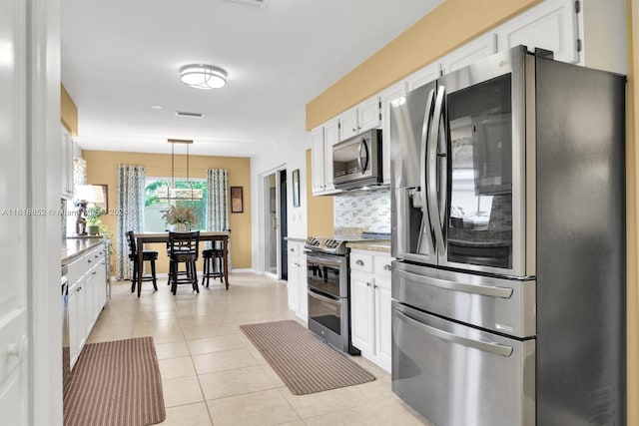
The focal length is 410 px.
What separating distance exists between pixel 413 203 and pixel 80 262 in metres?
2.68

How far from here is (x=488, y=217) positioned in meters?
1.80

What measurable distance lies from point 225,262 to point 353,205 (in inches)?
123

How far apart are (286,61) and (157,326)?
3.00m

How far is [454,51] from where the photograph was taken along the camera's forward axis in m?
2.58

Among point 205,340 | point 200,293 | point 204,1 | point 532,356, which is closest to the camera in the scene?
point 532,356

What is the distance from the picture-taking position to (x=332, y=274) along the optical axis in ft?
11.5

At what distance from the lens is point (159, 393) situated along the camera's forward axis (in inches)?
105

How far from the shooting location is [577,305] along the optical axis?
174 centimetres

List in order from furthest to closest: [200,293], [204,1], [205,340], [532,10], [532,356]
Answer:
[200,293] > [205,340] > [204,1] > [532,10] > [532,356]

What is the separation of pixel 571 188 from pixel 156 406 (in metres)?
2.52

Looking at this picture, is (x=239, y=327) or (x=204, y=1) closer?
(x=204, y=1)

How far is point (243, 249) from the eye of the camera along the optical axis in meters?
8.84

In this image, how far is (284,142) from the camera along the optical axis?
6852 mm

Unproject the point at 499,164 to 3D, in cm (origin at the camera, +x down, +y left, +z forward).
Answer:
(-21, -76, 175)

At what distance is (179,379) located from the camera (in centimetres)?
290

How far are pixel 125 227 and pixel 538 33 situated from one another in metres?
7.70

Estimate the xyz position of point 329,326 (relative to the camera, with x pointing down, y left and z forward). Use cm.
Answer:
(99, -9, 359)

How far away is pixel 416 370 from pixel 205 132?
529 centimetres

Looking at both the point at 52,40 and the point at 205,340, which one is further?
the point at 205,340

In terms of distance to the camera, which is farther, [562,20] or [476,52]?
[476,52]

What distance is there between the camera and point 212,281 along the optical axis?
7.57 m

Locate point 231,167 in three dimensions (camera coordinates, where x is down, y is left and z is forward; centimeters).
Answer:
(-98, 189, 881)
